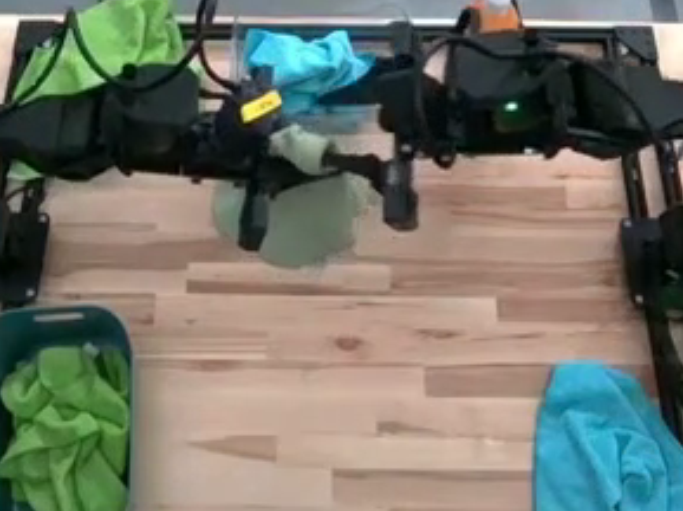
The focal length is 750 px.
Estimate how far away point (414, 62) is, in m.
0.67
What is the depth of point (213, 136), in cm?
69.9
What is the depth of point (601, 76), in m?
0.60
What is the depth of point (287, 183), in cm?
74.0
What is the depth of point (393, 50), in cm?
65.6
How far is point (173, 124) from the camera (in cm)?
62.8
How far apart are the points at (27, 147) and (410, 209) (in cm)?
33.9
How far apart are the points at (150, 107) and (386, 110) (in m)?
0.19
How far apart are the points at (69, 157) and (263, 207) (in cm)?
17.8
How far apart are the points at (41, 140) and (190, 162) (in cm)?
13.2
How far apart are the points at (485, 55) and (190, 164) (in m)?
0.29
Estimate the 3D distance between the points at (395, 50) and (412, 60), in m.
0.02
